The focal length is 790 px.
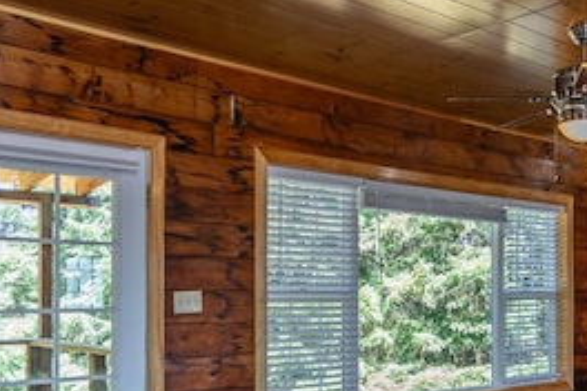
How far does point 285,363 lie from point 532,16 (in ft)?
7.63

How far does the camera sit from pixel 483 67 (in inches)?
173

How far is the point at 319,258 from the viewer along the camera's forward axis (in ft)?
15.6

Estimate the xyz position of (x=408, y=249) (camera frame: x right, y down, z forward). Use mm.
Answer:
(1029, 490, 6931)

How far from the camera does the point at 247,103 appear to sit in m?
4.52

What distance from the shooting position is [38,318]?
12.2 ft

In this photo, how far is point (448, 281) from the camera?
22.7ft

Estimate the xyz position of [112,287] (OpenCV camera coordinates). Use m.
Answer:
(-0.87, 0.46, 3.92)

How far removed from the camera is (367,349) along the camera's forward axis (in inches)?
265

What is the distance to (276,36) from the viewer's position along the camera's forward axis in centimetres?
404

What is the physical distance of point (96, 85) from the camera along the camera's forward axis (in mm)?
3996

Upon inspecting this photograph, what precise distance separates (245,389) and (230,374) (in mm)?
137

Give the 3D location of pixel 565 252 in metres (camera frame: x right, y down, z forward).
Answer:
(2.24, 0.46, 6.24)

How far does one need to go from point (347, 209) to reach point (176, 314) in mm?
1359

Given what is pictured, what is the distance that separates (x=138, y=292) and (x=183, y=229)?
0.41 m

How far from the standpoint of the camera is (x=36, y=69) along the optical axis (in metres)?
3.84

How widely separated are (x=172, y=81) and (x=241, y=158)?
0.54 metres

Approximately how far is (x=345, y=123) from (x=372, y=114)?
24 cm
